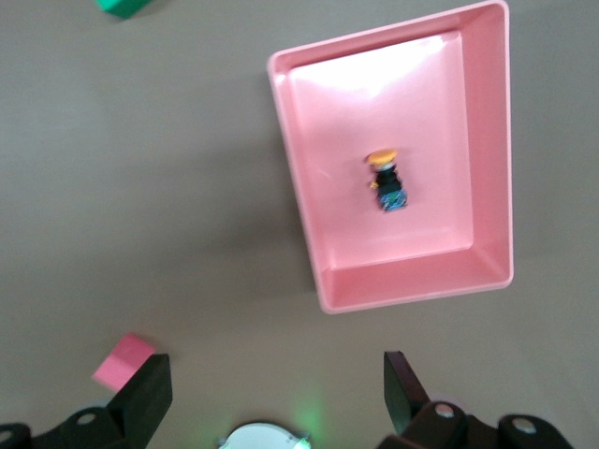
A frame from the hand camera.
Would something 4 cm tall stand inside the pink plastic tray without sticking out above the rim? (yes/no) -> Yes.
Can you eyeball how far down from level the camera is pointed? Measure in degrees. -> 69 degrees.
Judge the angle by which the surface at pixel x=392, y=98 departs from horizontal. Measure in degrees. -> 0 degrees.
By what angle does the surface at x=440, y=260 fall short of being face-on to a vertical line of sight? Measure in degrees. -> 82 degrees.
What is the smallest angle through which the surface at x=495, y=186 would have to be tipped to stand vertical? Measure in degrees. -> 9 degrees.
